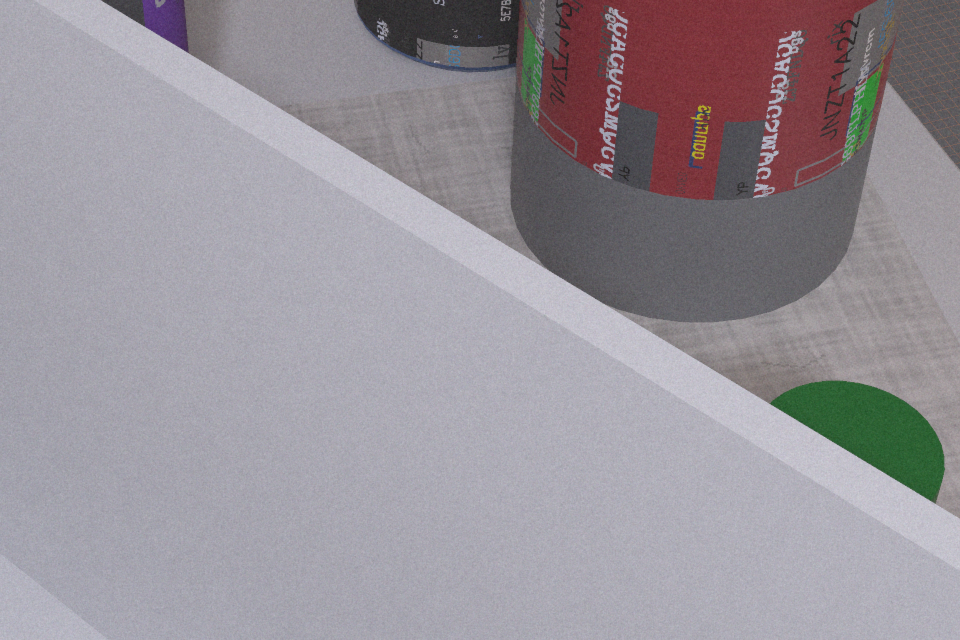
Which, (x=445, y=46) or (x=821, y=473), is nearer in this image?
(x=821, y=473)

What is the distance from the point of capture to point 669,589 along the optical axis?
0.280 m

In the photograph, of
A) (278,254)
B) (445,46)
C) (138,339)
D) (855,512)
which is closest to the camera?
(855,512)

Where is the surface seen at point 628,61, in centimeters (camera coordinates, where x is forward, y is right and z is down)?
(45.2, 3.2, -5.6)

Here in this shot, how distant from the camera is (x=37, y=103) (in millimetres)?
323

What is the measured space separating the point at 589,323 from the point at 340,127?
0.294 metres

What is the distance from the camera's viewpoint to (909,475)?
1.058 ft

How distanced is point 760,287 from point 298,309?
0.215m

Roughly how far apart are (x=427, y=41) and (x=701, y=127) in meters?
0.124

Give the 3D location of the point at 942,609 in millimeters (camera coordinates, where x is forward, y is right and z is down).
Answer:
(244, 54, 34)

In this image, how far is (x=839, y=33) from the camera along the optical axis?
448mm

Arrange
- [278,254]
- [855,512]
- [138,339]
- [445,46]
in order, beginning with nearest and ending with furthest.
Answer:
[855,512] < [278,254] < [138,339] < [445,46]

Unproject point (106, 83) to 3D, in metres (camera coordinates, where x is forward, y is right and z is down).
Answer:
(0.306, -0.055, -0.035)

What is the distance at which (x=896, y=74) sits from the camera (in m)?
1.724

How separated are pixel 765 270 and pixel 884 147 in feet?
0.261

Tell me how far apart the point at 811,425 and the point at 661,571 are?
0.197 ft

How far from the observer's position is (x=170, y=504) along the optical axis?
372 mm

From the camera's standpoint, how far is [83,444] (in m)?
0.383

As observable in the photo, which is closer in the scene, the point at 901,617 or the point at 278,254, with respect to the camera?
the point at 901,617

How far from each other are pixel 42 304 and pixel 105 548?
6.3 centimetres

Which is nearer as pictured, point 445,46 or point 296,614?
point 296,614

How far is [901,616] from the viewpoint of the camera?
25.0 cm

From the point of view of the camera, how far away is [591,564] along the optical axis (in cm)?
28.9
